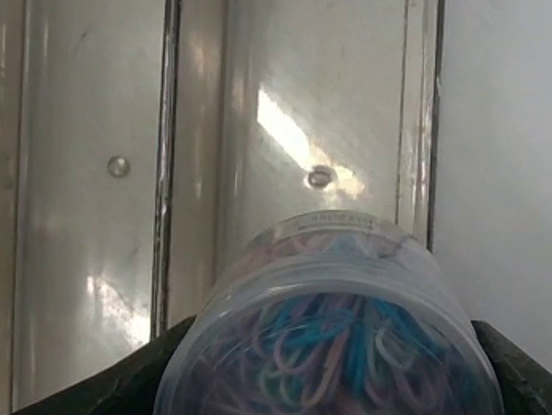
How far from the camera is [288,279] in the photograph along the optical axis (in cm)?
11.0

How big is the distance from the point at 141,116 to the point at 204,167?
0.102 ft

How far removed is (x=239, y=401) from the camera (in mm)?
110

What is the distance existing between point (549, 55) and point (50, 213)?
198 millimetres

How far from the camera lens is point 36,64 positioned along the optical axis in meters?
0.258

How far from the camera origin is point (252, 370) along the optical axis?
0.361 feet

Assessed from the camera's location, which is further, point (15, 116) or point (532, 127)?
point (15, 116)

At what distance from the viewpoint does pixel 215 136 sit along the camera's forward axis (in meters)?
0.245

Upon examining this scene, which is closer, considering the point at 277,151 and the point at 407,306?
the point at 407,306

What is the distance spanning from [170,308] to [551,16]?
0.180 metres

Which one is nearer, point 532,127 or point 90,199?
point 532,127

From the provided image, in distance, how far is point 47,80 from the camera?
0.257 metres

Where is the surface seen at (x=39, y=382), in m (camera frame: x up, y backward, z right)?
(-0.068, -0.252, -0.091)

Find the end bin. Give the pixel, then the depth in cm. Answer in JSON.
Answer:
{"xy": [332, 82], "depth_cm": 23.9}

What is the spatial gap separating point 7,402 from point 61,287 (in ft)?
0.164

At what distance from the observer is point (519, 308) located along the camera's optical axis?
0.730ft

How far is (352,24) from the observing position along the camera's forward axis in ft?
0.786

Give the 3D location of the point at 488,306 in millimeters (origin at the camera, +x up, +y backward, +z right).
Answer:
(-37, -224, 79)
